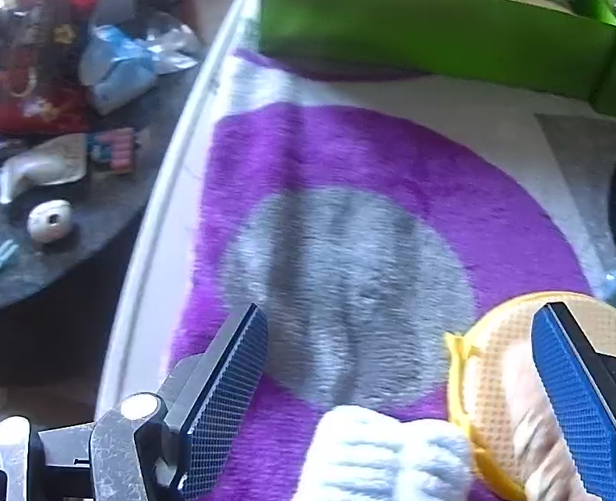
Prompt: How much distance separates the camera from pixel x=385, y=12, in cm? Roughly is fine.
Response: 29 centimeters

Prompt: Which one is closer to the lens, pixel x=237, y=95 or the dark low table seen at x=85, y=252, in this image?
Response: pixel x=237, y=95

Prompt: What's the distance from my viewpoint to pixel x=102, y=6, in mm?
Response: 654 millimeters

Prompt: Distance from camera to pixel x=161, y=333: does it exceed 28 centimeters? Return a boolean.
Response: false

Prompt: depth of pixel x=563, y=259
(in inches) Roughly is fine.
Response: 9 inches

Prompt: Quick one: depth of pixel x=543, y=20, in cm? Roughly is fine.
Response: 27 centimeters

